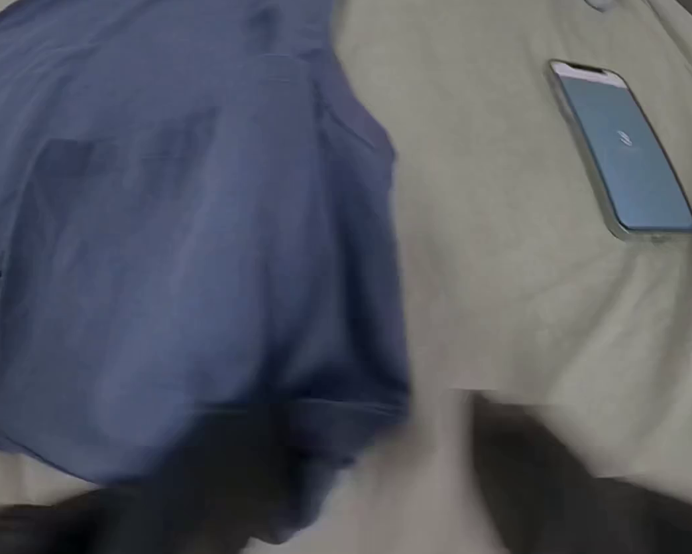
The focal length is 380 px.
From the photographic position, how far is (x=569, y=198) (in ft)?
0.55

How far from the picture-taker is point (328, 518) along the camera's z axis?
118 mm

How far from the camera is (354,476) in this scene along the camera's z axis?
0.12 metres

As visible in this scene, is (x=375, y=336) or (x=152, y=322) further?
(x=152, y=322)

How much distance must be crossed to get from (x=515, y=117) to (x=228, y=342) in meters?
0.20

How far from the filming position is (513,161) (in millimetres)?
176

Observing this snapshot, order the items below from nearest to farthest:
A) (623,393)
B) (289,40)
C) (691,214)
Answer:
(623,393), (691,214), (289,40)

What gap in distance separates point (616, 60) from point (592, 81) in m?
0.06

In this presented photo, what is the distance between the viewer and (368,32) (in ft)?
0.72

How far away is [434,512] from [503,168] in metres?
0.16

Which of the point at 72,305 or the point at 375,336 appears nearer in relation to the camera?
the point at 375,336

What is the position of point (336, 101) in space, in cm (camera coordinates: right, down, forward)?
(-0.6, -9.3, 18.7)

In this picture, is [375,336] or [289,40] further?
[289,40]

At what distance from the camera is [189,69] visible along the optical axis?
0.661ft

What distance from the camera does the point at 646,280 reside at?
0.15 metres

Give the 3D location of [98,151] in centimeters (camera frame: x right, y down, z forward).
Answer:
(-14.2, -6.6, 17.7)

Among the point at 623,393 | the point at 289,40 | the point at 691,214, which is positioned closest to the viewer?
the point at 623,393

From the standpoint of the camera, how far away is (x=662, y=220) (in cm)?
15.6

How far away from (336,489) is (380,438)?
0.03 m

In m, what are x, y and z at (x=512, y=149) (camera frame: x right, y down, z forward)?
(0.088, -0.067, 0.179)

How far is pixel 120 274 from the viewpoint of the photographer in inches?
7.92

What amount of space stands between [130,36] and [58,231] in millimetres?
173

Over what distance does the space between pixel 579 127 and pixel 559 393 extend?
0.509 ft
